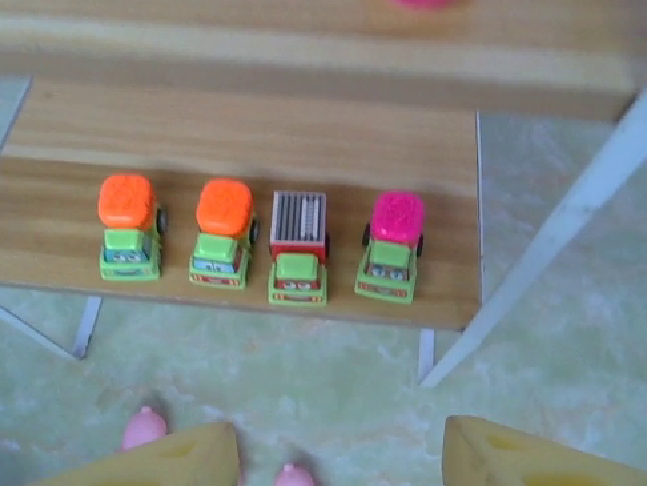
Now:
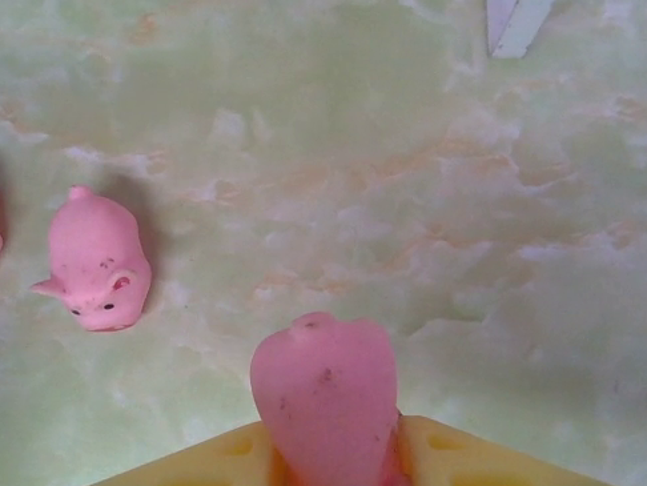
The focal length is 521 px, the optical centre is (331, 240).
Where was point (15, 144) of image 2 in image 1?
[177, 400]
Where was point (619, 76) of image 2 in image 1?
[479, 403]
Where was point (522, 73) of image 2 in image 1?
[433, 395]
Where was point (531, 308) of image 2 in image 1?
out of view
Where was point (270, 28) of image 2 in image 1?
[312, 355]
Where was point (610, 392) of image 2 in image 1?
out of view
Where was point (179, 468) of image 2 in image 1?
on the gripper
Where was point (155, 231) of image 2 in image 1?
[243, 457]
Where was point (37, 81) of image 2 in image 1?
[192, 367]
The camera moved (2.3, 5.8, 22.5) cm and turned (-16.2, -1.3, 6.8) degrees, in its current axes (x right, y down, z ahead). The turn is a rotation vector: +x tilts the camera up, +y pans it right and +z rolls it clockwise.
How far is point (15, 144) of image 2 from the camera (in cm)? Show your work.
In image 1: (177, 400)
Lens distortion: small
With the camera's turn undone = (177, 400) rotated by (16.2, 1.3, -6.8) degrees = (207, 263)
Disparity in x = 207 - 15 = 192 px
Pixels from centre = 207 - 331 = -124 px
Depth = (focal length * move right - pixels from centre * move ahead) / disparity = (521 * 2.3 - (-124) * 22.5) / 192 = (1198.3 - (-2790)) / 192 = 3988.3 / 192 = 20.8 cm
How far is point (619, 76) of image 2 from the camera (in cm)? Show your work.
In image 1: (479, 403)
Lens distortion: small
With the camera's turn undone = (479, 403) rotated by (16.2, 1.3, -6.8) degrees = (495, 233)
Disparity in y = 233 - 76 = 157 px
Pixels from centre = 233 - 240 = -7 px
Depth = (focal length * move down - pixels from centre * move ahead) / disparity = (521 * 5.8 - (-7) * 22.5) / 157 = (3021.8 - (-157.5)) / 157 = 3179.3 / 157 = 20.3 cm
